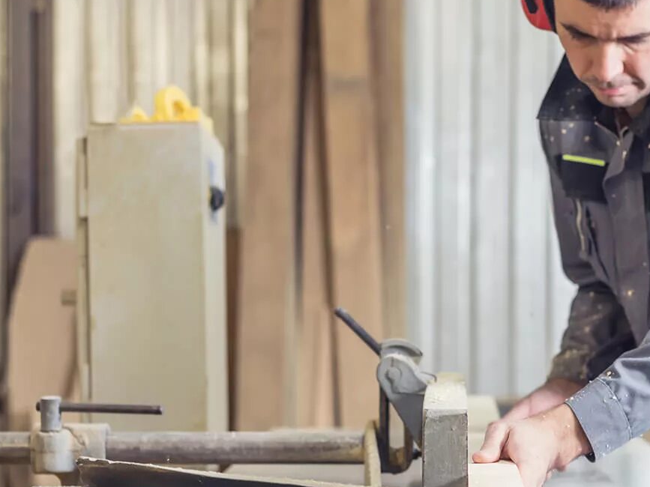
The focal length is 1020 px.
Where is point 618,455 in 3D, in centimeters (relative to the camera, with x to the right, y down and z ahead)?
(65, 47, 218)

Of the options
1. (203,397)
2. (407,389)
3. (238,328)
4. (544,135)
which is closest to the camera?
(407,389)

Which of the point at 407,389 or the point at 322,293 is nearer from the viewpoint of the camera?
the point at 407,389

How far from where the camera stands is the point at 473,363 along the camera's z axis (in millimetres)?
3703

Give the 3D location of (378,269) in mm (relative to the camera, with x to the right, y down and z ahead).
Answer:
(181, 86, 3401)

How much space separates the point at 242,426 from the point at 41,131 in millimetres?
1445

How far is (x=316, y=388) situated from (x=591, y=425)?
2.27 meters

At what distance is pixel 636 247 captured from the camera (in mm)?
1655

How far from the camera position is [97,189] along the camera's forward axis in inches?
91.3

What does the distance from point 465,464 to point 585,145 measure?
0.72 m

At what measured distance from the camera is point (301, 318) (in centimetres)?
348

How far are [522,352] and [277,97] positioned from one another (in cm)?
125

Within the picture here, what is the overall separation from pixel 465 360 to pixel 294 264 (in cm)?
74

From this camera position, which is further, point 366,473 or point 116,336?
point 116,336

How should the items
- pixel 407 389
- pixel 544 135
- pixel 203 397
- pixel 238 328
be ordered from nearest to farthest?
pixel 407 389, pixel 544 135, pixel 203 397, pixel 238 328

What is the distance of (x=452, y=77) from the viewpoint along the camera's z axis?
12.3 ft

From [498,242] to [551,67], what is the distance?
2.22ft

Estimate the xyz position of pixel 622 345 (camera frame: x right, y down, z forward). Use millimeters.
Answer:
(557, 189, 1855)

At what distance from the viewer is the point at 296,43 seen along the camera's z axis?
356cm

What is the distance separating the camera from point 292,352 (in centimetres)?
341

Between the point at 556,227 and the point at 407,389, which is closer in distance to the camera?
the point at 407,389

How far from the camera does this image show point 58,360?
3.67 meters

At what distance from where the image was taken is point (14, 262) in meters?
3.97
